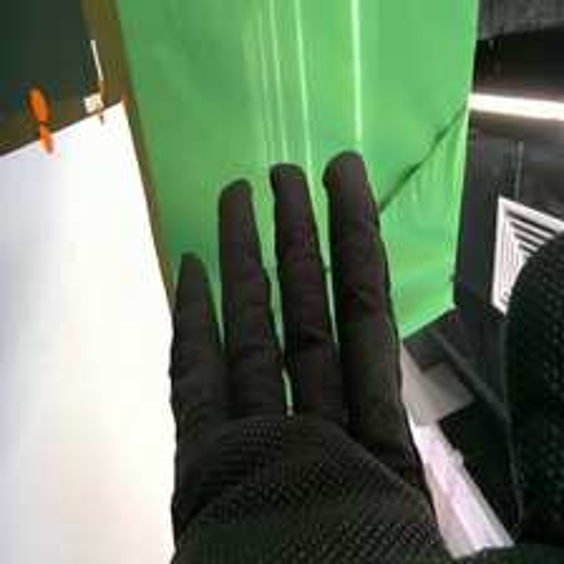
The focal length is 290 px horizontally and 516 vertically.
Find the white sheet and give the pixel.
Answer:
(81, 341)

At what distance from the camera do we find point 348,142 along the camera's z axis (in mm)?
543
